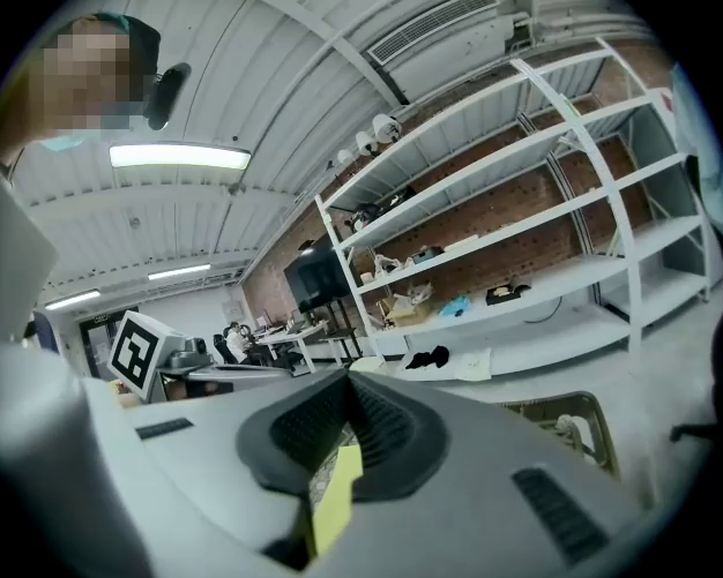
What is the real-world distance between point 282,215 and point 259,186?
2.441ft

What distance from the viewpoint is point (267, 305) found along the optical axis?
3822mm

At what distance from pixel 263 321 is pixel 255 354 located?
40.68 inches

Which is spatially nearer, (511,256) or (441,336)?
(511,256)

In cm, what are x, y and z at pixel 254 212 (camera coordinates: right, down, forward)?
(-175.0, -126.9, 243.1)

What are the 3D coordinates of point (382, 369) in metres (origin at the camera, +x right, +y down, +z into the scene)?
(0.181, 0.666, 1.354)

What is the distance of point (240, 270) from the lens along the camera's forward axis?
13.520ft

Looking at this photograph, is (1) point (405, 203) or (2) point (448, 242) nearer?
(1) point (405, 203)

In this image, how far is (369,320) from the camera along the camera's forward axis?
4.905ft

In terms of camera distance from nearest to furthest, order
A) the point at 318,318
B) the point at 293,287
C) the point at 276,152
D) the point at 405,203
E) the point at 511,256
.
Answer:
the point at 405,203
the point at 511,256
the point at 276,152
the point at 293,287
the point at 318,318

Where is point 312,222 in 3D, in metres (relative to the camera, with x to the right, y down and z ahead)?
(-0.734, -1.016, 2.456)

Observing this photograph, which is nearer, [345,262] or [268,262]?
[345,262]

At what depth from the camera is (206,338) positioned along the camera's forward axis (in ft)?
11.439

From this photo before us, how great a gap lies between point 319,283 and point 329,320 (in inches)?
31.48

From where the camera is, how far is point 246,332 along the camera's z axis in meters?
2.065

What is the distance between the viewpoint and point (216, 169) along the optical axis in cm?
131.4

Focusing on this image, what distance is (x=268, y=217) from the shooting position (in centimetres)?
274.4

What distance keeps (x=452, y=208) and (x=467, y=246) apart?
747 millimetres

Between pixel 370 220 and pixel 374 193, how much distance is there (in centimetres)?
46.4

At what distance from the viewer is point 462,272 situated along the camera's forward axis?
1.546m

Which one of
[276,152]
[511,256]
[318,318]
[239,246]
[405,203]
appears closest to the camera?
[405,203]

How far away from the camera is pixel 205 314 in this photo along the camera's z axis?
3618 millimetres

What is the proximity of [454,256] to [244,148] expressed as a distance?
2.227 metres
